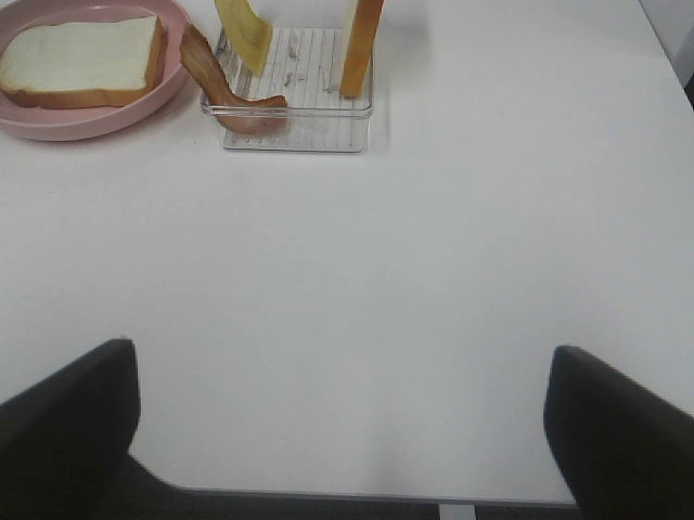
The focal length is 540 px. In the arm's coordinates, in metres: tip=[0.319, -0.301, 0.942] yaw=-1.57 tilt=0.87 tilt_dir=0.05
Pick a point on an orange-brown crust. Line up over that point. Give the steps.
Orange-brown crust: pixel (76, 98)
Spot straight below the gripper: (359, 478)
Error right in the picture ≈ -0.235 m
Error up in the picture ≈ 0.303 m
Picture right, in the arm's axes = (cos(yaw), sin(yaw)) = (cos(-1.57), sin(-1.57)) = (0.001, -1.000)
Picture up, in the arm's axes = (-sin(yaw), cos(yaw)) = (1.000, 0.001)
Move = error right * picture right + error up * picture up = -0.235 * (0.001, -1.000) + 0.303 * (1.000, 0.001) = (0.303, 0.235) m
New position = tip + move = (0.319, -0.301) + (0.303, 0.235) = (0.622, -0.066) m
Length of the move = sqrt(0.303^2 + 0.235^2) = 0.383 m
Lined up to begin with (within 0.02 m)? 0.383 >= 0.02, so no
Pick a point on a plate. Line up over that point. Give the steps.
Plate: pixel (39, 124)
Spot straight below the gripper: (359, 478)
Error right in the picture ≈ -0.246 m
Error up in the picture ≈ 0.260 m
Picture right, in the arm's axes = (cos(yaw), sin(yaw)) = (cos(-1.57), sin(-1.57)) = (0.001, -1.000)
Picture up, in the arm's axes = (-sin(yaw), cos(yaw)) = (1.000, 0.001)
Move = error right * picture right + error up * picture up = -0.246 * (0.001, -1.000) + 0.260 * (1.000, 0.001) = (0.260, 0.246) m
New position = tip + move = (0.319, -0.301) + (0.260, 0.246) = (0.579, -0.055) m
Length of the move = sqrt(0.260^2 + 0.246^2) = 0.358 m
Lined up to begin with (within 0.02 m)? 0.358 >= 0.02, so no
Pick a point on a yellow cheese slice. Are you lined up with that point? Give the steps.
Yellow cheese slice: pixel (249, 33)
Spot straight below the gripper: (359, 478)
Error right in the picture ≈ -0.093 m
Error up in the picture ≈ 0.378 m
Picture right, in the arm's axes = (cos(yaw), sin(yaw)) = (cos(-1.57), sin(-1.57)) = (0.001, -1.000)
Picture up, in the arm's axes = (-sin(yaw), cos(yaw)) = (1.000, 0.001)
Move = error right * picture right + error up * picture up = -0.093 * (0.001, -1.000) + 0.378 * (1.000, 0.001) = (0.378, 0.093) m
New position = tip + move = (0.319, -0.301) + (0.378, 0.093) = (0.697, -0.208) m
Length of the move = sqrt(0.378^2 + 0.093^2) = 0.389 m
Lined up (within 0.02 m)? 0.389 >= 0.02, so no
